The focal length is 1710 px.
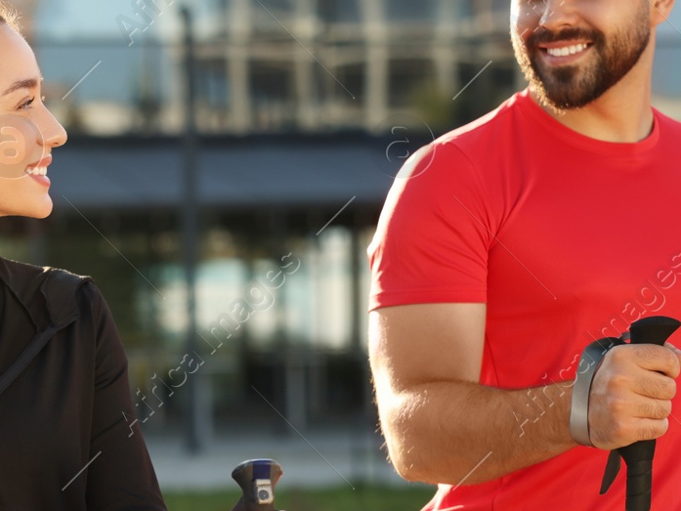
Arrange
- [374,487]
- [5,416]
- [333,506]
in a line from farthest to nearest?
[374,487], [333,506], [5,416]

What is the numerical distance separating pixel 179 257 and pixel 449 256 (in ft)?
60.2

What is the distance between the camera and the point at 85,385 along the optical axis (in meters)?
2.54

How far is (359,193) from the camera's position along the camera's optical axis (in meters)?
20.1

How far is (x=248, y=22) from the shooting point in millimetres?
21635

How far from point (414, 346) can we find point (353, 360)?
728 inches

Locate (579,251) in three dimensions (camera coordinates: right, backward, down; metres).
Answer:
(0.37, -2.72, -0.01)

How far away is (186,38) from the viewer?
18.1 metres

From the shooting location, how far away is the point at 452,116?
71.1 ft

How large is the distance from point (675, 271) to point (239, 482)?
897 mm

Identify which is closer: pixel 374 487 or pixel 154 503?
pixel 154 503

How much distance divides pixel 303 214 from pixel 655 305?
60.4 feet

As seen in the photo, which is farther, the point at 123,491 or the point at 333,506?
the point at 333,506

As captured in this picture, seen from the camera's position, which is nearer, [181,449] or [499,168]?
[499,168]

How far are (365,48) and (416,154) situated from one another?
18.9 meters

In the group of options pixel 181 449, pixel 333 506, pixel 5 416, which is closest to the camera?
pixel 5 416

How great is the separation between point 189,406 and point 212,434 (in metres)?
2.53

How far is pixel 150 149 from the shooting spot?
2118 centimetres

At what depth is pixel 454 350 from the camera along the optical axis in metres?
2.66

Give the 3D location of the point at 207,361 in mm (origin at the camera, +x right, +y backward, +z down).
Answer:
(-1599, -20588, 1270)

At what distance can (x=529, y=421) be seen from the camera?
2.47m

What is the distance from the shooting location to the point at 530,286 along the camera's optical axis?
107 inches

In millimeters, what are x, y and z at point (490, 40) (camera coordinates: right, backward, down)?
(1874, -21875, -2687)
